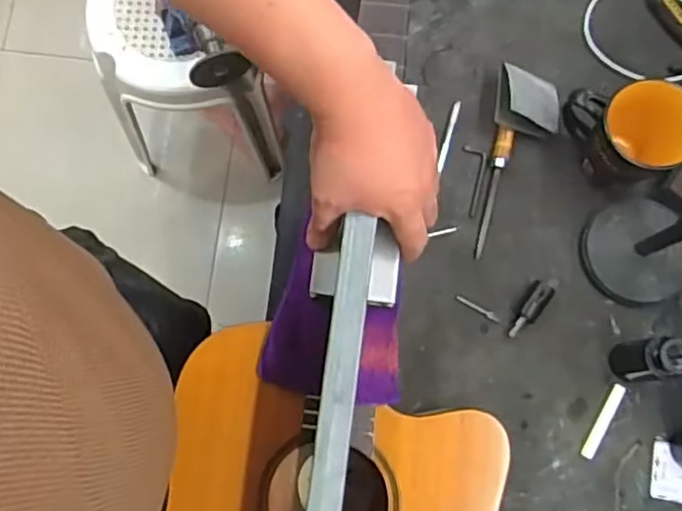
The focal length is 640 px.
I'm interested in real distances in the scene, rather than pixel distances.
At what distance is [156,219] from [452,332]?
3.344 ft

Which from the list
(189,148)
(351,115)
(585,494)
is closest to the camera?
(351,115)

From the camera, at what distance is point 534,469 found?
0.655 m

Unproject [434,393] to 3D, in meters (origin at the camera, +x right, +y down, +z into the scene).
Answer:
(0.097, 0.143, 0.672)

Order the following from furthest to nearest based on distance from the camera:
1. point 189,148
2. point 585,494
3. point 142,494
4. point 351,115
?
point 189,148
point 585,494
point 351,115
point 142,494

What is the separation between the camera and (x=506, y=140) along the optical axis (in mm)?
699

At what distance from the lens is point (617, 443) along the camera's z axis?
25.89 inches

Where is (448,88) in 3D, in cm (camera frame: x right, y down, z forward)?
(12.3, -19.1, 74.1)

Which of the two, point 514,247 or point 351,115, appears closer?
point 351,115

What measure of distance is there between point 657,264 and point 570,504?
10.19 inches

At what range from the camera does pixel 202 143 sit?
1.497 metres

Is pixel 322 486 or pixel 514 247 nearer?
pixel 322 486

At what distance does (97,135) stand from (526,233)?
1.169 m

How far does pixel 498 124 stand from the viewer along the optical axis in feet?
2.274

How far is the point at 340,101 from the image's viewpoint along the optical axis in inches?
17.72

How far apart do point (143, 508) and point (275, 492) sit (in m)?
0.260

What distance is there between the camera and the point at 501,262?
0.691 metres

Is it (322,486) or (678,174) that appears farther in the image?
(678,174)

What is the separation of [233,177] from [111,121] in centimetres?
33.1

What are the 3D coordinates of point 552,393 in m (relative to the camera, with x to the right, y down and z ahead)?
(0.215, 0.141, 0.668)

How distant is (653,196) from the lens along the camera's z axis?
0.690 metres

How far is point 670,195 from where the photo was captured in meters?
0.679

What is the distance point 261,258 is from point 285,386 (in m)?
0.953
